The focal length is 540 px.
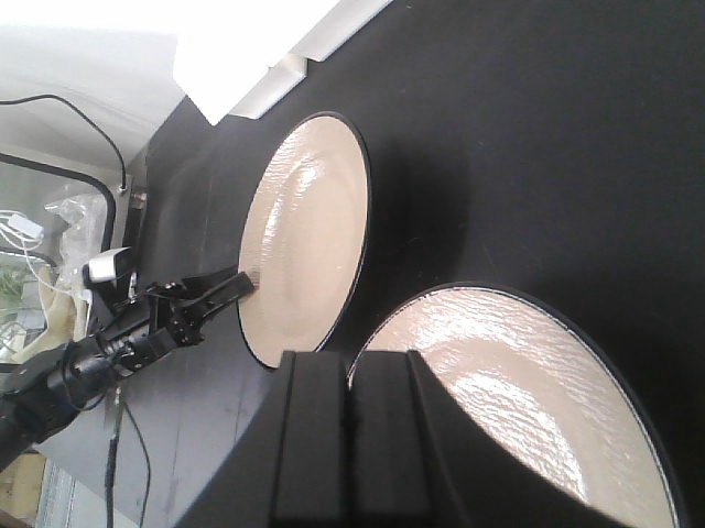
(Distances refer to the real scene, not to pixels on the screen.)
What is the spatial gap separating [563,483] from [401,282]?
190 millimetres

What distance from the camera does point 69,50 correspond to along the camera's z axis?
2.934 feet

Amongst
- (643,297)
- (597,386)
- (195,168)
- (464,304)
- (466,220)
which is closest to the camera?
(597,386)

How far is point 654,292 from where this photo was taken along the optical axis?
0.837ft

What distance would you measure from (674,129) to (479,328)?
13.4 cm

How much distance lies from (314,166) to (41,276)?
0.80 m

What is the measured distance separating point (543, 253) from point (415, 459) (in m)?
0.25

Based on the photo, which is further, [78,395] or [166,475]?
[166,475]

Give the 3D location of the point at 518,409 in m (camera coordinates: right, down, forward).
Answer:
(0.080, 0.078, 0.262)

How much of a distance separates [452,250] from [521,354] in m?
0.12

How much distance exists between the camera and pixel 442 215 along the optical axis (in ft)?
1.26

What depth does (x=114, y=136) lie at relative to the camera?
116.0cm

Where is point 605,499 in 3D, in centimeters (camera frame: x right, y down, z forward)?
(10.0, 10.0, 21.7)

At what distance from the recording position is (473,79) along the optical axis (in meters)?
0.39

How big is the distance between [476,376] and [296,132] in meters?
0.28

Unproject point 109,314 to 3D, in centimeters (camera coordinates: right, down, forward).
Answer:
(-22.3, 6.2, 50.7)

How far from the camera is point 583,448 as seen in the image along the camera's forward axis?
8.93 inches

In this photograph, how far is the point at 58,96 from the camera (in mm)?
1009

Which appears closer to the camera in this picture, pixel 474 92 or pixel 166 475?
pixel 474 92

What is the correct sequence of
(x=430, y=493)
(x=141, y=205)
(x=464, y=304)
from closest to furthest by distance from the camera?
(x=430, y=493) < (x=464, y=304) < (x=141, y=205)

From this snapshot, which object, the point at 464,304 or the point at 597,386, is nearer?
the point at 597,386

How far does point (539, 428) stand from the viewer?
0.823 feet

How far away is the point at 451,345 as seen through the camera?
296 millimetres
